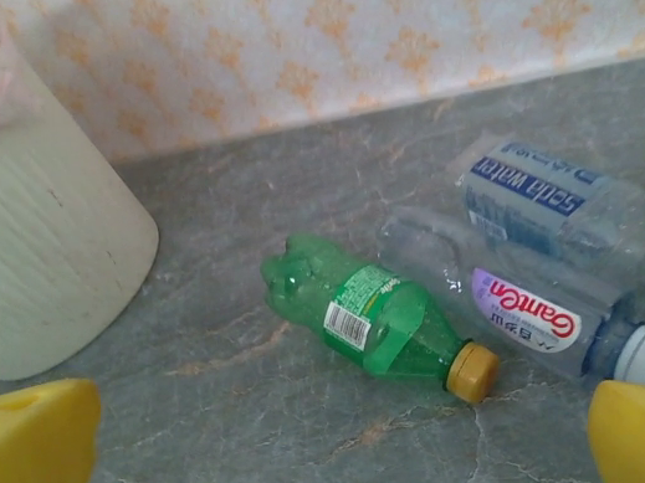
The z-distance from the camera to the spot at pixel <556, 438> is 244 millimeters.
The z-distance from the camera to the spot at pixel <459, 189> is 322 millimeters.
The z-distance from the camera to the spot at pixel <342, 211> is 435 millimeters.
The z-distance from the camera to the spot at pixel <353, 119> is 530 millimeters.
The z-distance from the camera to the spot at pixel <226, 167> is 577 millimeters.
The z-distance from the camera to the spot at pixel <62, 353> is 451 millimeters.
